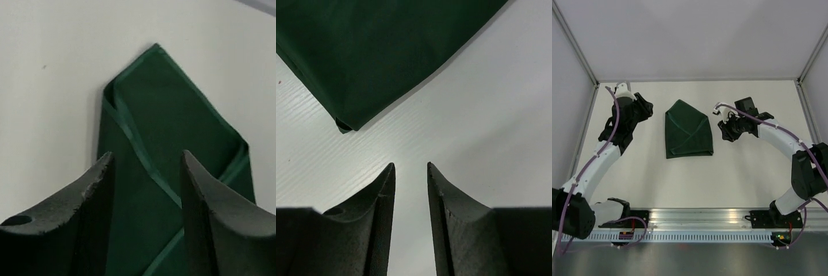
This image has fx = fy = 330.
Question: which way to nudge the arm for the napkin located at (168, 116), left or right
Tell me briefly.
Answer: In this image, the napkin located at (168, 116) sits on the gripper's right.

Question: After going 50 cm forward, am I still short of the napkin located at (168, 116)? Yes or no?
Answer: no

